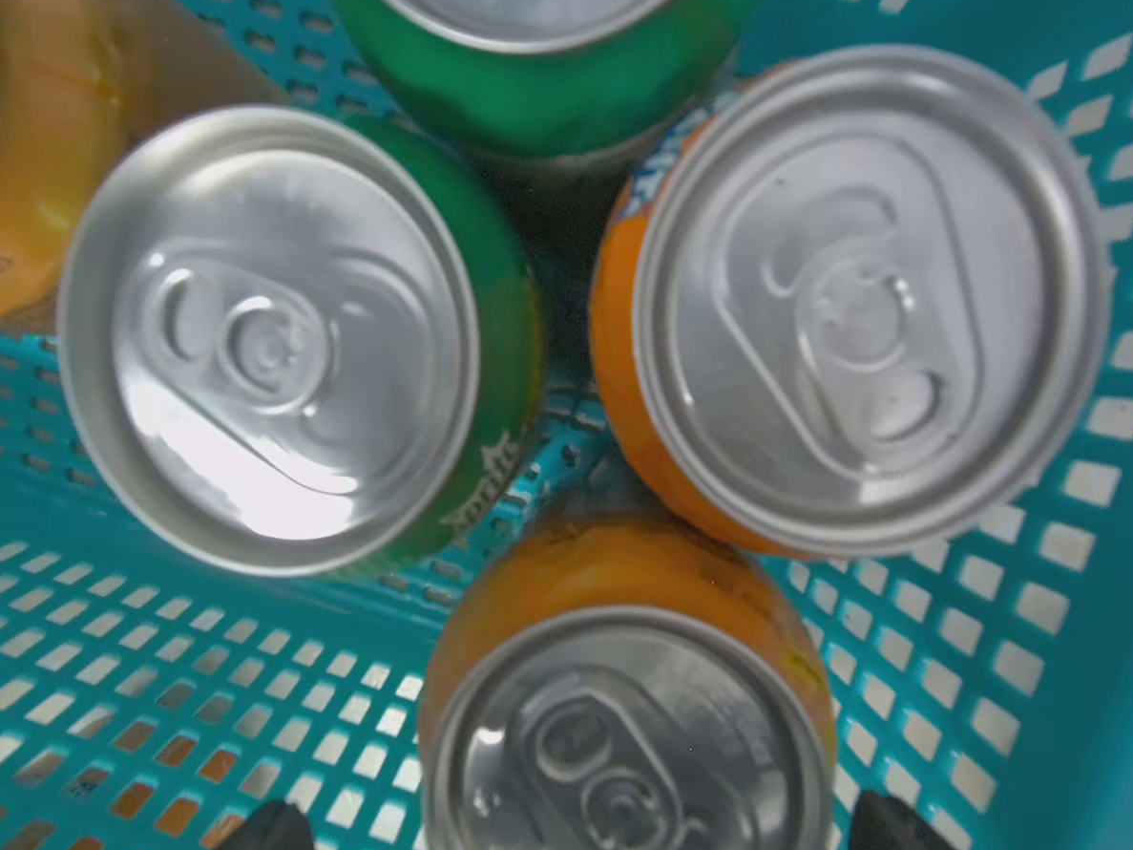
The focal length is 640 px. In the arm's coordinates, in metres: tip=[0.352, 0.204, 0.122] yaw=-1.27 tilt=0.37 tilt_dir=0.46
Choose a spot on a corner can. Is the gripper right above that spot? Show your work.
Corner can: at (633, 789)
Where the gripper would land: (588, 807)
Gap right in the picture ≈ 0.006 m
Gap up in the picture ≈ 0.011 m
Picture right, in the arm's axes = (cos(yaw), sin(yaw)) = (cos(-1.27), sin(-1.27)) = (0.296, -0.955)
Picture up, in the arm's axes = (-sin(yaw), cos(yaw)) = (0.955, 0.296)
Move = gap right × picture right + gap up × picture up = 0.006 × (0.296, -0.955) + 0.011 × (0.955, 0.296) = (0.012, -0.002) m
New position = tip + move = (0.352, 0.204) + (0.012, -0.002) = (0.364, 0.202) m
Length of the move = √(0.012² + (-0.002)²) = 0.012 m
Lined up (within 0.02 m)? 0.012 < 0.02, so yes
